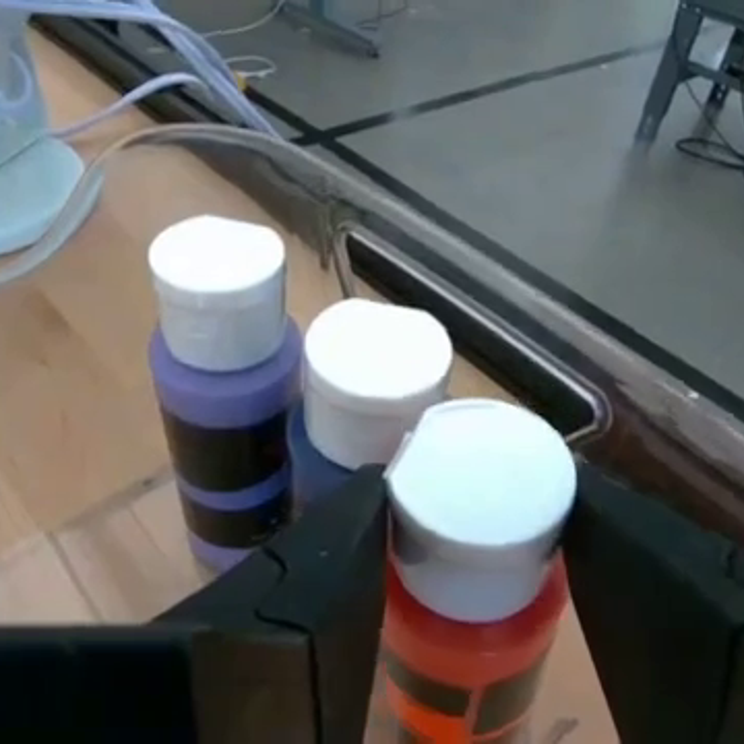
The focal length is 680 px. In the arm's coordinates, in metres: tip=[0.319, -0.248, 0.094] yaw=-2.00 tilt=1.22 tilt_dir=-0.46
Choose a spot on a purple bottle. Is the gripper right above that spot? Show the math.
Purple bottle: at (222, 393)
Where the gripper would land: (472, 492)
Error right in the image ≈ -0.046 m
Error up in the image ≈ 0.028 m
Image right, in the arm's axes = (cos(yaw), sin(yaw)) = (cos(-2.00), sin(-2.00)) = (-0.416, -0.909)
Image up, in the arm's axes = (-sin(yaw), cos(yaw)) = (0.909, -0.416)
Move = error right × image right + error up × image up = -0.046 × (-0.416, -0.909) + 0.028 × (0.909, -0.416) = (0.045, 0.030) m
Target = tip + move = (0.319, -0.248) + (0.045, 0.030) = (0.364, -0.218) m
Length of the move = √(0.045² + 0.030²) = 0.054 m
Lined up (within 0.02 m)? 0.054 ≥ 0.02, so no
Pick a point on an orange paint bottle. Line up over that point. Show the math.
Orange paint bottle: at (478, 515)
Where the gripper would land: (472, 492)
Error right in the image ≈ -0.001 m
Error up in the image ≈ -0.014 m
Image right, in the arm's axes = (cos(yaw), sin(yaw)) = (cos(-2.00), sin(-2.00)) = (-0.416, -0.909)
Image up, in the arm's axes = (-sin(yaw), cos(yaw)) = (0.909, -0.416)
Move = error right × image right + error up × image up = -0.001 × (-0.416, -0.909) + (-0.014) × (0.909, -0.416) = (-0.012, 0.007) m
Target = tip + move = (0.319, -0.248) + (-0.012, 0.007) = (0.307, -0.241) m
Length of the move = √((-0.012)² + 0.007²) = 0.014 m
Lined up already (within 0.02 m)? 0.014 < 0.02, so yes
